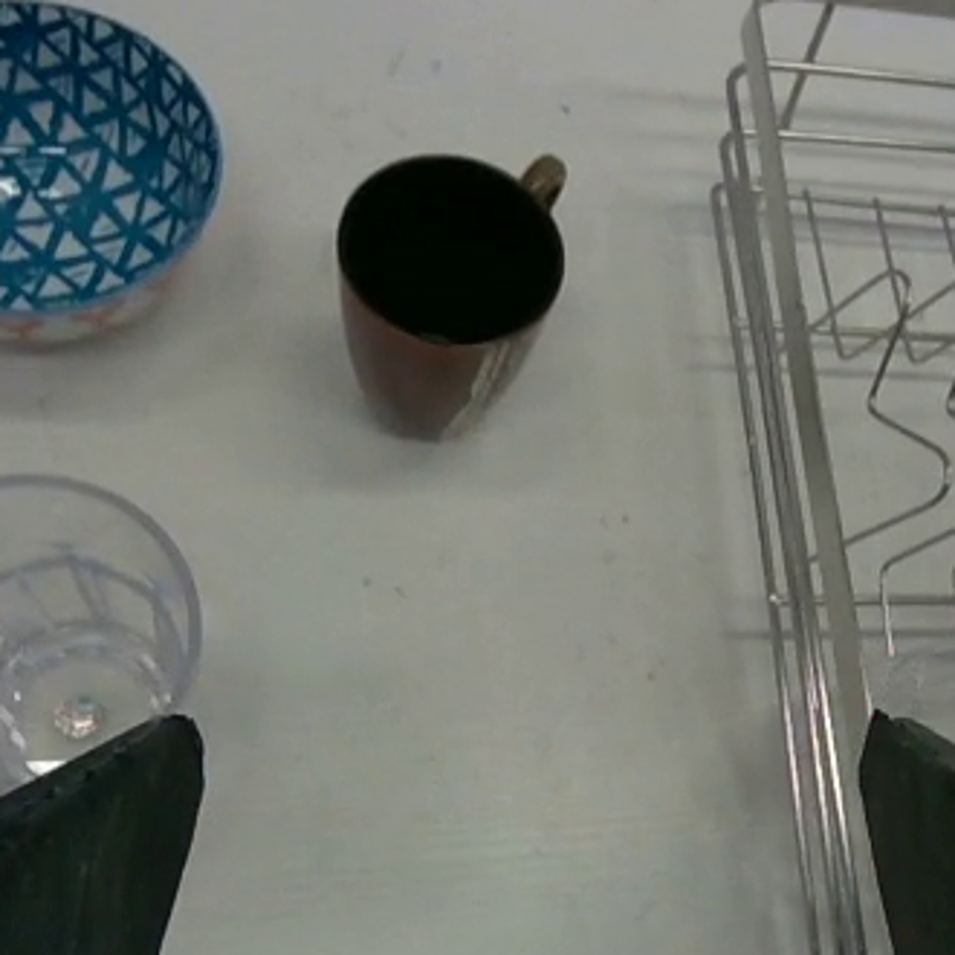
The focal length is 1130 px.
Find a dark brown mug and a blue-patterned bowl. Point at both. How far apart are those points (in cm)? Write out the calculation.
Dark brown mug: pixel (452, 250), depth: about 36.7 cm
Blue-patterned bowl: pixel (15, 157), depth: about 38.3 cm
Difference in the image plane: about 15.7 cm
Depth difference = 38.3 - 36.7 = 1.6 cm
Straight-line distance = sqrt(difference in the image plane^2 + depth difference^2) = sqrt(15.7^2 + 1.6^2) = 15.8 cm
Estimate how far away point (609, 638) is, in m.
0.390
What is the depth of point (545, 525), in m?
0.399
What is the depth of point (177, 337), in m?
0.392
